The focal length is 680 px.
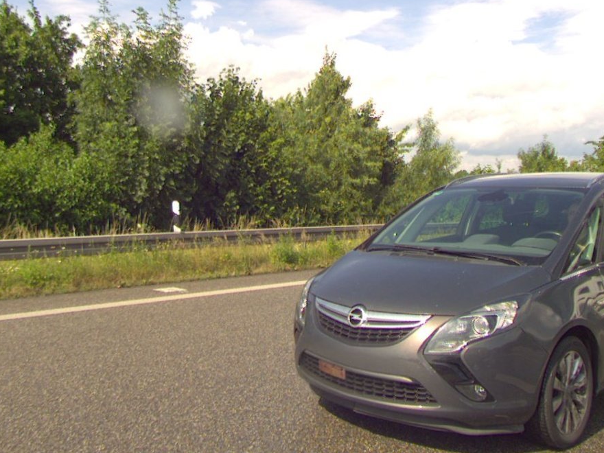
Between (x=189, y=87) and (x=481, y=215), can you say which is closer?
(x=481, y=215)

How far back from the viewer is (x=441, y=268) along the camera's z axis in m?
4.37

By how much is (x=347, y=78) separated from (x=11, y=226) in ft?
50.7

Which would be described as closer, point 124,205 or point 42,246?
point 42,246

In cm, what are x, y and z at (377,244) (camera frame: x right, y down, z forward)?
(55, 12, 515)

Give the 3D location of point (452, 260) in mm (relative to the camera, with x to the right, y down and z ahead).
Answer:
(934, 202, 4393)

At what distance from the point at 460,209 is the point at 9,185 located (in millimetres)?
9683

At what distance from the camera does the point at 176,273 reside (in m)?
11.7

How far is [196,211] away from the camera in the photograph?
16357 millimetres

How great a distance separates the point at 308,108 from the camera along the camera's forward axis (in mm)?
26111

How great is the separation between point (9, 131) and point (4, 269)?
10.1 meters

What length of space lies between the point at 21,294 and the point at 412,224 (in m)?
6.26

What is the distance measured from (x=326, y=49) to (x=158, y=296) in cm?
1784

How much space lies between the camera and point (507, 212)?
253 inches

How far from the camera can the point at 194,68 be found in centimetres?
1587

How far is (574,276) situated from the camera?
4.36 m

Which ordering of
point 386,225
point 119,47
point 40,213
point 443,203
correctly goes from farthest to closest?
point 119,47
point 40,213
point 443,203
point 386,225

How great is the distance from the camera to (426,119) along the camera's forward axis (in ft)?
88.5

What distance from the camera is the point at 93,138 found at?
1563 cm

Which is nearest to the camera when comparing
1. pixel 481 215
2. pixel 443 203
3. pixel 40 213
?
pixel 443 203

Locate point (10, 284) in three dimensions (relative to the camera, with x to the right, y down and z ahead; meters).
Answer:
(-4.30, 0.83, 9.77)

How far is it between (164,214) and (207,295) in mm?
6508
